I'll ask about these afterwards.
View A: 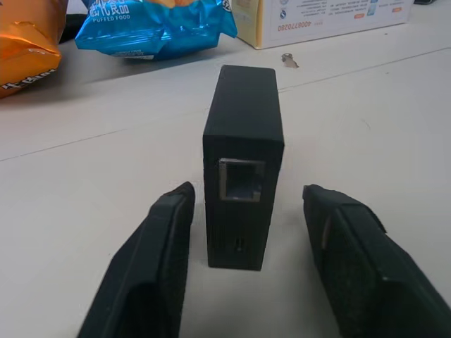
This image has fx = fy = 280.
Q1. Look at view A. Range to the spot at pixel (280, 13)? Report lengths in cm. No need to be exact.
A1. 26 centimetres

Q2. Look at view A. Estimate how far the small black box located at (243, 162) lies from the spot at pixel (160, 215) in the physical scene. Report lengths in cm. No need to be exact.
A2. 3 centimetres

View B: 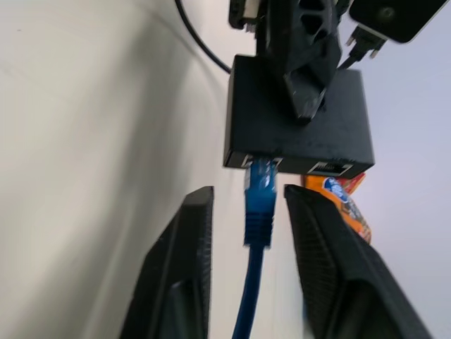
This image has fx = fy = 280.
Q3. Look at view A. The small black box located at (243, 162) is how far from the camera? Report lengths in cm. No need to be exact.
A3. 7 centimetres

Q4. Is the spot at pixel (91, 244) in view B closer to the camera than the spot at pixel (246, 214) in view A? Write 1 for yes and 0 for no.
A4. 0

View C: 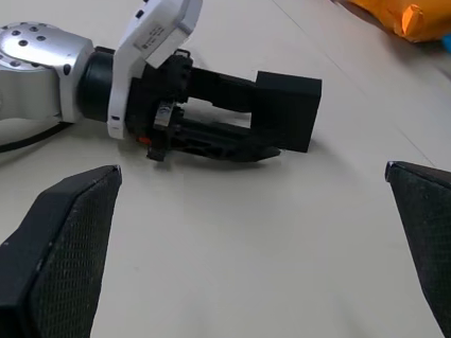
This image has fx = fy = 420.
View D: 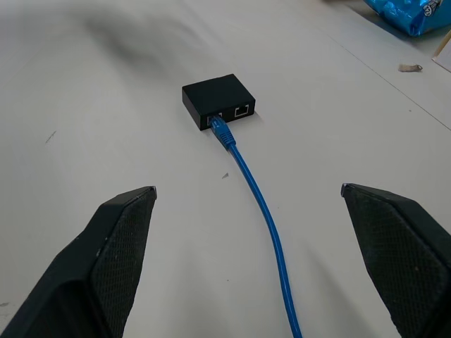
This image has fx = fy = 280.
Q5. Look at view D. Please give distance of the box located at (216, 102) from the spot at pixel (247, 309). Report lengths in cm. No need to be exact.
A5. 17 centimetres

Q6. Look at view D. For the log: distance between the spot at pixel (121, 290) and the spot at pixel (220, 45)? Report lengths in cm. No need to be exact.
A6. 32 centimetres

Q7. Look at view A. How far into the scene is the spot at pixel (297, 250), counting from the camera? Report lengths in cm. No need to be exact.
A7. 10 centimetres

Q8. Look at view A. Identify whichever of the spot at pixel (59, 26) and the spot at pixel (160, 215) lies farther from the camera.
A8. the spot at pixel (59, 26)

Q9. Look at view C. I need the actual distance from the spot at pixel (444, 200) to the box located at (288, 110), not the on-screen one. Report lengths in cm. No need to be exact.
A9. 20 centimetres

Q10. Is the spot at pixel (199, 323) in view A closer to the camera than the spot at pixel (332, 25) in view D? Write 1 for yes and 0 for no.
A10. 1

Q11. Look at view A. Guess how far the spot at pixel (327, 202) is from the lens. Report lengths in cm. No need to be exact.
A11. 8 centimetres

